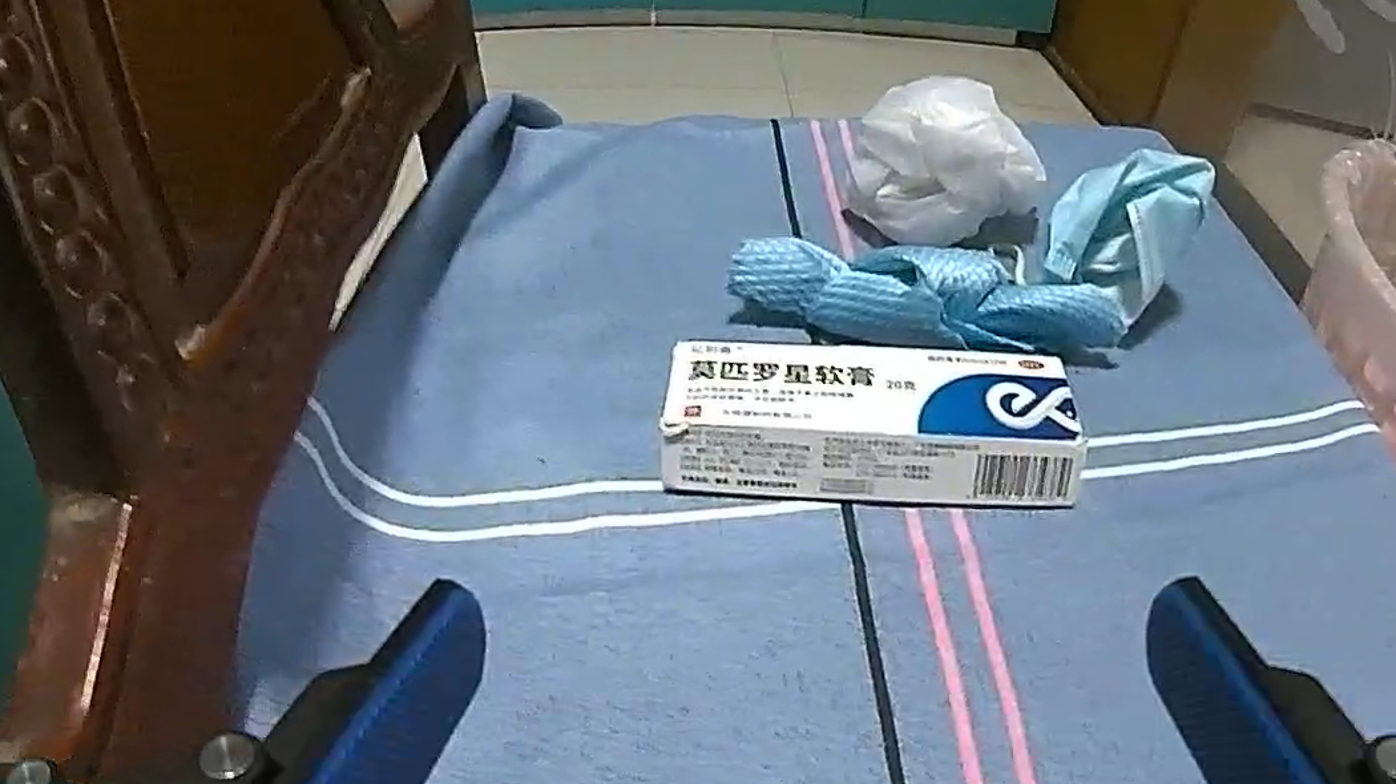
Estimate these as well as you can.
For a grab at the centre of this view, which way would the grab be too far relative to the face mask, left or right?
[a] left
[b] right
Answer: a
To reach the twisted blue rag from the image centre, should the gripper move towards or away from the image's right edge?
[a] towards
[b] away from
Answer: a
